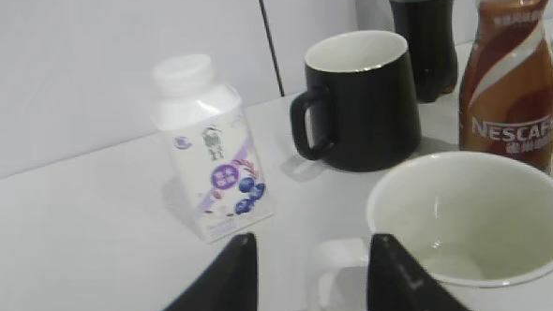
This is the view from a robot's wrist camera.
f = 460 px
For alignment with the cup seen at column 486, row 244, would you move the gripper left or right?
Right, judging by the image.
depth from camera for the cup seen at column 486, row 244
I'd estimate 9.1 inches.
